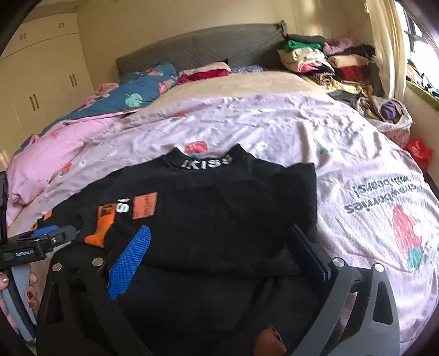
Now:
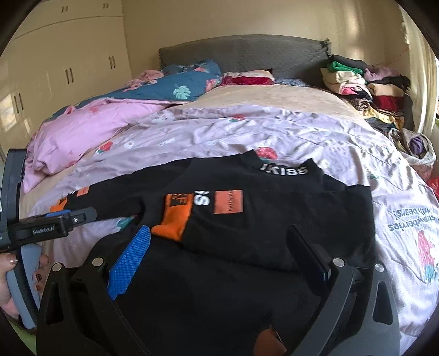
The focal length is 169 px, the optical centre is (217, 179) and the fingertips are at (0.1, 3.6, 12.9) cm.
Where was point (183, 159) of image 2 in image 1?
[118, 169]
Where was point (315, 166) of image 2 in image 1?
[241, 152]
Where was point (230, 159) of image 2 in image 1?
[156, 161]
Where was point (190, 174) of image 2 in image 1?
[119, 183]
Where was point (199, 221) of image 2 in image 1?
[118, 228]
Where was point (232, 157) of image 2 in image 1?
[158, 159]
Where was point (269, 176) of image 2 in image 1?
[188, 172]
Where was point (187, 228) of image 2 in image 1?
[107, 236]
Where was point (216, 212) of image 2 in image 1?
[134, 217]
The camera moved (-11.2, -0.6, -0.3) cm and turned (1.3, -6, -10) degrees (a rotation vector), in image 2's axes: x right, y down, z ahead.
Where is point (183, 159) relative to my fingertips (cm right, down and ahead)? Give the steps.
Match in image 1: (118, 169)
Lens distortion: too large to triangulate
Estimated depth ≈ 36.3 cm
Right of the camera ≈ -7.6 cm
Down from the camera ≈ -4.5 cm
Offset = (right, down, depth) - fingertips = (-7.6, -4.5, 36.3) - (0.1, 3.6, 12.9) = (-7.7, -8.1, 23.4) cm
Between the fingers? no
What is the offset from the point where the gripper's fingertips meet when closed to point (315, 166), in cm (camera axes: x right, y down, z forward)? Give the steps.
Match in image 1: (241, 152)
Lens distortion: too large to triangulate
Estimated depth ≈ 29.5 cm
Right of the camera ≈ 19.3 cm
Down from the camera ≈ -2.6 cm
Offset = (right, down, depth) - fingertips = (19.3, -2.6, 29.5) - (0.1, 3.6, 12.9) = (19.2, -6.2, 16.6) cm
Between the fingers? no
